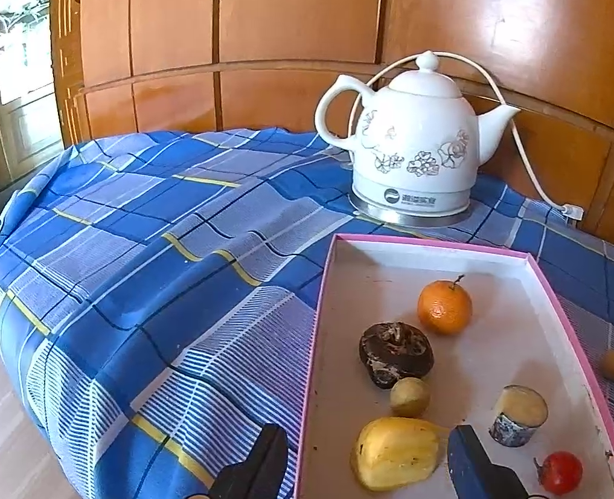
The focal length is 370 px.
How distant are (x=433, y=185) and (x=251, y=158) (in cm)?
34.7

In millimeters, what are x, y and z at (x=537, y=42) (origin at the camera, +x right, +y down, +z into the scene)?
(295, -316, 392)

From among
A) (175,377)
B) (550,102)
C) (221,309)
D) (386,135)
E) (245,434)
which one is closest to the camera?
(245,434)

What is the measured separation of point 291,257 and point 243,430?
7.23 inches

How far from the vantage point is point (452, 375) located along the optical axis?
0.226m

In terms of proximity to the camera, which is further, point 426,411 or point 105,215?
point 105,215

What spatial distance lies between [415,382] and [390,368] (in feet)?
0.061

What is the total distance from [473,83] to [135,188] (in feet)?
1.789

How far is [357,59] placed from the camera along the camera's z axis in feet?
1.886

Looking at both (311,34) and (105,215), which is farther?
(311,34)

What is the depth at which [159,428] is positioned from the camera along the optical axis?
0.203 m

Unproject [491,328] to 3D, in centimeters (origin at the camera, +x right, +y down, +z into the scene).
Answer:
(14.5, 5.9, 26.2)

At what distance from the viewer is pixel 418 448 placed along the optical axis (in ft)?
0.526

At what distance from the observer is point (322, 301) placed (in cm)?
26.0

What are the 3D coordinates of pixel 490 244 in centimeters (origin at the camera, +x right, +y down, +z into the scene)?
(20.2, -1.2, 37.9)

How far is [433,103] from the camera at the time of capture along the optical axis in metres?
0.361

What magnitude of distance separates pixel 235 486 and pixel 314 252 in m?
0.280

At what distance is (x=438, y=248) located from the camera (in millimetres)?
323

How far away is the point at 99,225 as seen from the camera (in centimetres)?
46.6

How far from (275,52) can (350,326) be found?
1.958ft

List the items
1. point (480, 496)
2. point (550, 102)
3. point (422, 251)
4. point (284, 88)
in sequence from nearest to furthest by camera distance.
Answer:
point (480, 496), point (422, 251), point (550, 102), point (284, 88)

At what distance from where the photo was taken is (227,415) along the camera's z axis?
0.651 ft

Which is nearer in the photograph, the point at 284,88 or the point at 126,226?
the point at 126,226
